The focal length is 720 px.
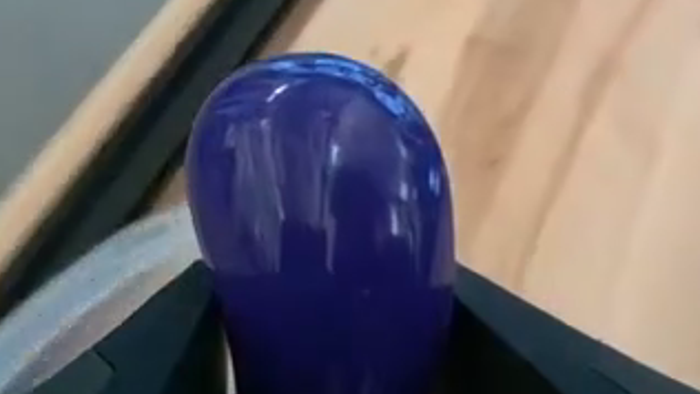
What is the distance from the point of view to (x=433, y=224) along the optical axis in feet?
0.275

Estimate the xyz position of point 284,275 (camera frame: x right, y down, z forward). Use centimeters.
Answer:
(-0.8, 0.9, 8.1)

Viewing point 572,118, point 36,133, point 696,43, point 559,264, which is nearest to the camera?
point 559,264

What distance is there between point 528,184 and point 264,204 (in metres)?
0.175

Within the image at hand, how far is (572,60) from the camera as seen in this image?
0.269 m

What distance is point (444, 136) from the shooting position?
0.818 feet

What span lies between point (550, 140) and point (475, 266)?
0.182ft

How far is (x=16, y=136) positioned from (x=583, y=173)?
113.2 cm

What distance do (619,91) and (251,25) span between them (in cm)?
13.1

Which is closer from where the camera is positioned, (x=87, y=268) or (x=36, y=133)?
(x=87, y=268)

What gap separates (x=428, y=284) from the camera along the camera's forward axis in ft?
0.278

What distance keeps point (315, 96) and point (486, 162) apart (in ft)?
0.556

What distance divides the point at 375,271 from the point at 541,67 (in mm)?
204

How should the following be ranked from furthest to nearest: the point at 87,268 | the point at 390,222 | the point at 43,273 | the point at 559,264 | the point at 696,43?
the point at 696,43, the point at 559,264, the point at 43,273, the point at 87,268, the point at 390,222

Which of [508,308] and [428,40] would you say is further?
[428,40]

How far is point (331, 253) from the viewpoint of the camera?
0.080m

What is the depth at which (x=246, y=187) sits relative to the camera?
0.267ft

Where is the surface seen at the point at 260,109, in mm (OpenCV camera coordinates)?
(-11, -10, 82)

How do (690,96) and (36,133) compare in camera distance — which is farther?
(36,133)

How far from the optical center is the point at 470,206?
23.7cm

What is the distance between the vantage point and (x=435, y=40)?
0.269 meters

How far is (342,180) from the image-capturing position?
79 mm

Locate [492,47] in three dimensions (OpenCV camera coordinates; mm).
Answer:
(51, -55, 270)
